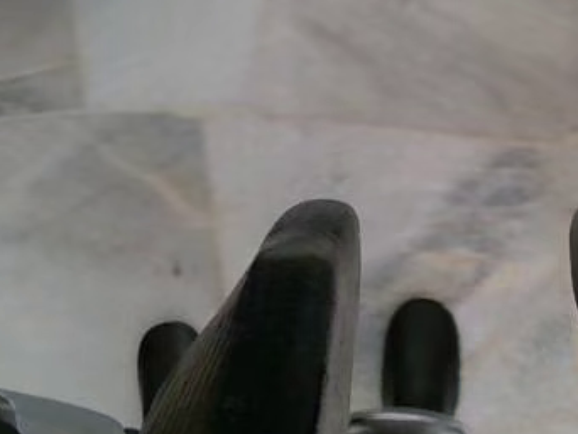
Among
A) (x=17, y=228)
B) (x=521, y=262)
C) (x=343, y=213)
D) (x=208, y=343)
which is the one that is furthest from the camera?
(x=17, y=228)

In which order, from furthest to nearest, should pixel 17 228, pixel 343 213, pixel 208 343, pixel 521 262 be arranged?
pixel 17 228
pixel 521 262
pixel 343 213
pixel 208 343

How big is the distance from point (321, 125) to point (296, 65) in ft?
0.216

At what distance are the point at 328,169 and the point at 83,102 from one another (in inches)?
10.32

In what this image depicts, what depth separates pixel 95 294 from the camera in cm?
69.4

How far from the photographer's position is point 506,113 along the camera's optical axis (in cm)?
61.8

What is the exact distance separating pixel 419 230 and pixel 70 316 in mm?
350

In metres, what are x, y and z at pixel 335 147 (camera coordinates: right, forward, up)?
(0.045, 0.650, 0.066)

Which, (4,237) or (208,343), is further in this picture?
(4,237)

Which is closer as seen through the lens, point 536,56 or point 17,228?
point 536,56

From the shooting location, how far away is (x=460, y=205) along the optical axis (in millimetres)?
623

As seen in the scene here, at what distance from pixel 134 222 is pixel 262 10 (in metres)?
0.243

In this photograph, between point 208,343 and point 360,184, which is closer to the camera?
point 208,343

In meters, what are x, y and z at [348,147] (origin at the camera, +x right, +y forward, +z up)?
(0.058, 0.647, 0.066)

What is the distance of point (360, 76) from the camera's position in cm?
64.8

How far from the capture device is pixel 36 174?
71.7cm

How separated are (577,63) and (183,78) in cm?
38.2

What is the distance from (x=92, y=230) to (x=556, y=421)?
0.473 m

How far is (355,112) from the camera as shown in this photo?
2.124ft

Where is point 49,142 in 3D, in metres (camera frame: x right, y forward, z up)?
(-0.240, 0.717, 0.076)

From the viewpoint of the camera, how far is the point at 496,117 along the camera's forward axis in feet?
2.035

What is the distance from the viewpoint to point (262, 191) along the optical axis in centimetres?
66.2

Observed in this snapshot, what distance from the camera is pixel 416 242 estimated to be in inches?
24.81
